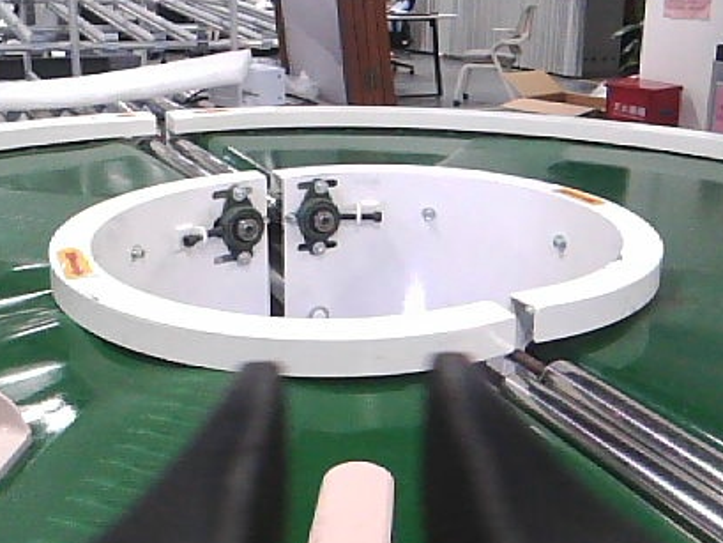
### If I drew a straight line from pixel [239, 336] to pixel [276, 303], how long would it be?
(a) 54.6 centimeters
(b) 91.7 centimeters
a

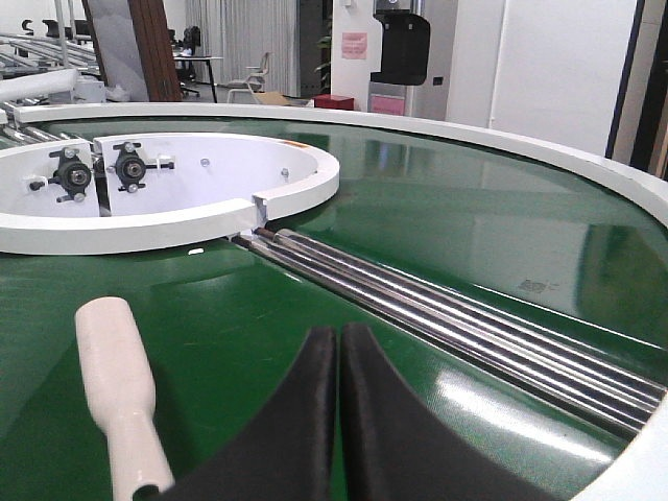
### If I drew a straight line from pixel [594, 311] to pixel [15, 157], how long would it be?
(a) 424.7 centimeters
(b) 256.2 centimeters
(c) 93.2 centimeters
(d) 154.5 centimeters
c

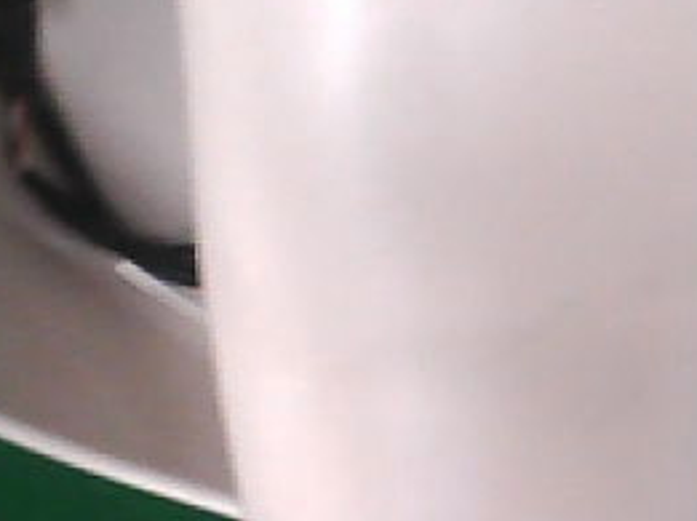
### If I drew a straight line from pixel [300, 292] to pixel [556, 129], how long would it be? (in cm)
1.9 centimeters

